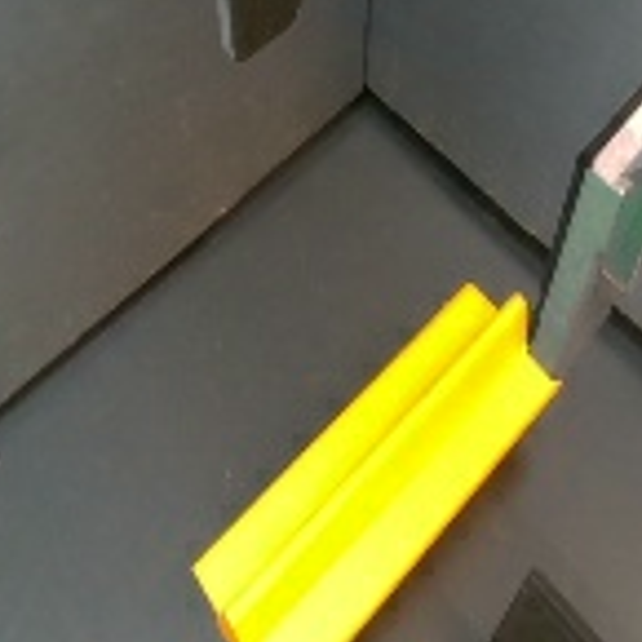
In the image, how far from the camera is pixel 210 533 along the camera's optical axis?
29.9 centimetres

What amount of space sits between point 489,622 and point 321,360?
4.60 inches

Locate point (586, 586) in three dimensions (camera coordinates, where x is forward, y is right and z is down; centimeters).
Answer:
(28.3, 11.0, 8.2)

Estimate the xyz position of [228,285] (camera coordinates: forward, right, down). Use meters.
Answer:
(0.356, -0.047, -0.014)

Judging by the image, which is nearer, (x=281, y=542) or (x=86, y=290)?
(x=281, y=542)

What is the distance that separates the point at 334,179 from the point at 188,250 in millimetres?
85

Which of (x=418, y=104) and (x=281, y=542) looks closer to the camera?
(x=281, y=542)

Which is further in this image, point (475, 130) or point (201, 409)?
point (475, 130)

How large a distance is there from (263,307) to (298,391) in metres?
0.041

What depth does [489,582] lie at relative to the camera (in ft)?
0.936

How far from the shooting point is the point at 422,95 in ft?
1.268

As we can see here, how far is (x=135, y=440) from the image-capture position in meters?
0.319

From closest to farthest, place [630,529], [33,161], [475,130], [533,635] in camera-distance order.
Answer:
[533,635]
[630,529]
[33,161]
[475,130]

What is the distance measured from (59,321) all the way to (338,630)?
175mm

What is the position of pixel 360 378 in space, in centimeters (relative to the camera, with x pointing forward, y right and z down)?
(33.0, 1.9, 2.0)

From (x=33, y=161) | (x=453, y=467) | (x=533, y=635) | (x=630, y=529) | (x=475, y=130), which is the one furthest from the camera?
(x=475, y=130)

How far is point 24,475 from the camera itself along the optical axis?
313 millimetres

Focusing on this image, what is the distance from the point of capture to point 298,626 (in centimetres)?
24.5

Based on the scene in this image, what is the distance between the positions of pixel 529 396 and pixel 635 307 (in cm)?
8.1

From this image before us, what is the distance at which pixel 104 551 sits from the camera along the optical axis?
0.297 metres

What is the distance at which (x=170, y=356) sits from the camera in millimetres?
338

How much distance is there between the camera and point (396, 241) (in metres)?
0.366

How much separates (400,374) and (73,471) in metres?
0.149
